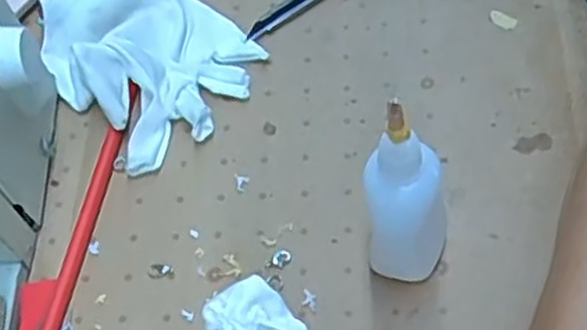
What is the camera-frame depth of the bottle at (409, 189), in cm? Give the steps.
Edge pixels: (397, 99), (409, 282)
Actual size across the line of sight: about 7.0 cm
Size in the image = sqrt((409 - 397)^2 + (282 - 99)^2) = 183 px
Focal length: about 780 px
Depth = focal length * actual size / size in the image = 780 * 7.0 / 183 = 29.8 cm
